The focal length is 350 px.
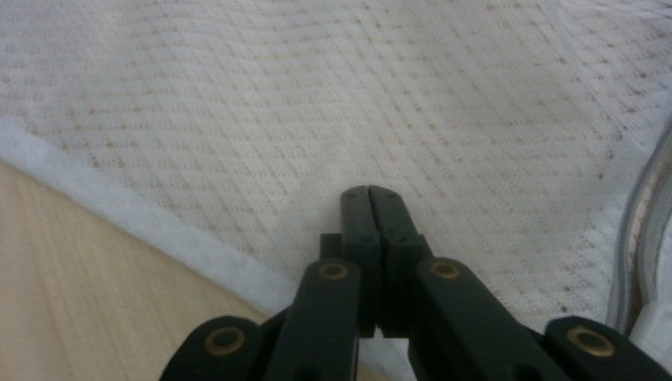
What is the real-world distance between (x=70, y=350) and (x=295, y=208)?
0.266 ft

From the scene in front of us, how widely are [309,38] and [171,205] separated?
0.080m

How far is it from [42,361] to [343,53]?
0.461 ft

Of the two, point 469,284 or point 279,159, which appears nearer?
point 469,284

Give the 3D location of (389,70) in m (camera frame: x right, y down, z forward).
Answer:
(0.021, -0.046, 0.133)

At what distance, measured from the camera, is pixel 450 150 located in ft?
0.427

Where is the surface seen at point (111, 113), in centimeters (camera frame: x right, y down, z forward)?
(-8.0, -2.7, 12.2)

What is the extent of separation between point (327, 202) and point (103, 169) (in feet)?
0.256

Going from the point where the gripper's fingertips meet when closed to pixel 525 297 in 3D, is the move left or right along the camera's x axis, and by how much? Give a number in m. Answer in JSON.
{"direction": "right", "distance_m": 0.046}

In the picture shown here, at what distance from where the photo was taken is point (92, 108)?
12.2 cm

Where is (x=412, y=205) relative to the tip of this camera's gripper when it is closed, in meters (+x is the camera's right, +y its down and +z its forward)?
(0.018, -0.001, 0.008)

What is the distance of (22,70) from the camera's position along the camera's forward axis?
0.123 m

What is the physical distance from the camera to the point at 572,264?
103mm

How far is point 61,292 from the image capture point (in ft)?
0.355

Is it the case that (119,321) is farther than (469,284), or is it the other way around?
(119,321)

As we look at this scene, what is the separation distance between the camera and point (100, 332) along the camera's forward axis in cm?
10.6

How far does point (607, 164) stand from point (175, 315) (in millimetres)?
152

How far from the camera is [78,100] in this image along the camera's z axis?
12.3 centimetres

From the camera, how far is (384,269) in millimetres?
76

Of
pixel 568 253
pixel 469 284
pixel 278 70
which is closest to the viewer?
pixel 469 284

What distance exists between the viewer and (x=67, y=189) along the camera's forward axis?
0.115 m

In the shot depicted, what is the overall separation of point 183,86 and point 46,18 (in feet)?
0.190

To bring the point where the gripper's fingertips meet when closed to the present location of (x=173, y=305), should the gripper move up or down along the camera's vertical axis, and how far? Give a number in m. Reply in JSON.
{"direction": "down", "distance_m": 0.030}

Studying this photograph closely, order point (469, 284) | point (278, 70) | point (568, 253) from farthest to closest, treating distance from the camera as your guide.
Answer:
point (278, 70) → point (568, 253) → point (469, 284)

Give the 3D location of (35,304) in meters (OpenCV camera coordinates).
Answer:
(-0.093, 0.035, 0.106)

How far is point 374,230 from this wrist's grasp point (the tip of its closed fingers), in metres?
0.033

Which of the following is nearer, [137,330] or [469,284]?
[469,284]
